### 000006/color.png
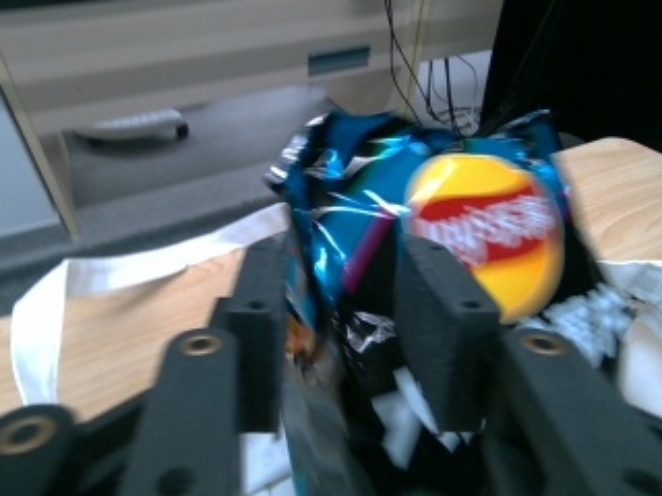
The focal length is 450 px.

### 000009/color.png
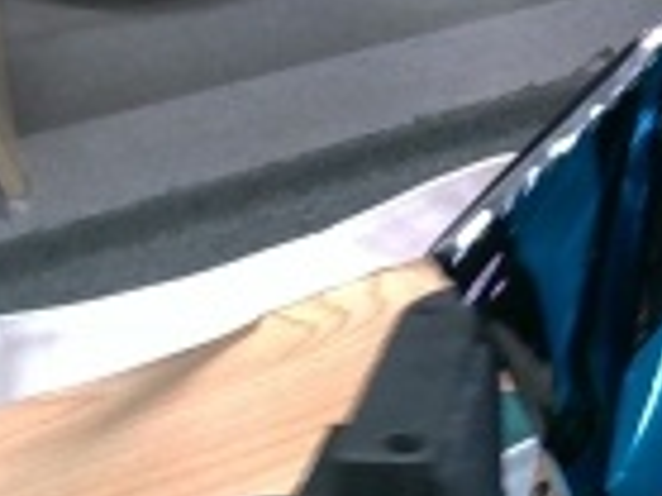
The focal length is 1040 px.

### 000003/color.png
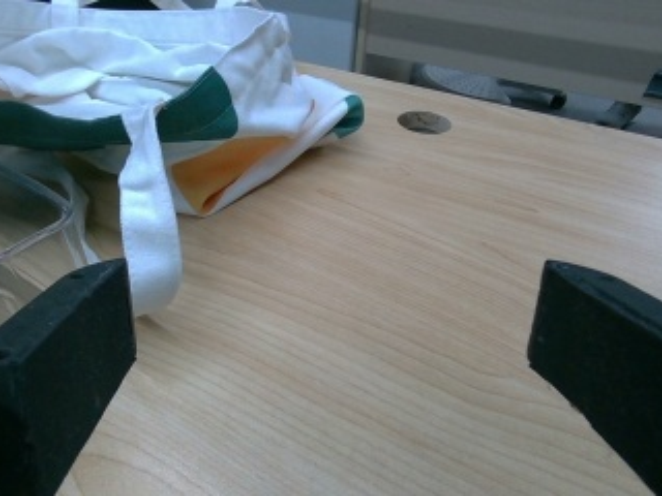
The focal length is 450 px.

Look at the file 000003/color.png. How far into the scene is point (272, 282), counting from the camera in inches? 10.0 inches
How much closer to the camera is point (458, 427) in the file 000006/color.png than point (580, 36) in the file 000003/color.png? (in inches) 44.8 inches
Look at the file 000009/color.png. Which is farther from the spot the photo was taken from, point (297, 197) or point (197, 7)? Point (197, 7)
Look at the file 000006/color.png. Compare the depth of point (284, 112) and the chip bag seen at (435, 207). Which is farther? Point (284, 112)
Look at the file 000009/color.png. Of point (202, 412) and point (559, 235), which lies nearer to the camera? Point (559, 235)
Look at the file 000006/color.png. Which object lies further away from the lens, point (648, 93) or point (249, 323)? Point (648, 93)
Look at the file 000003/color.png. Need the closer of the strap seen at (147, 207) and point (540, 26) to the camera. The strap seen at (147, 207)
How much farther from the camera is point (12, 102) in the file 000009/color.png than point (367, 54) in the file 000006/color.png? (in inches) 8.8 inches
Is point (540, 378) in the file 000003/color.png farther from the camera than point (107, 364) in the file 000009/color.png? No
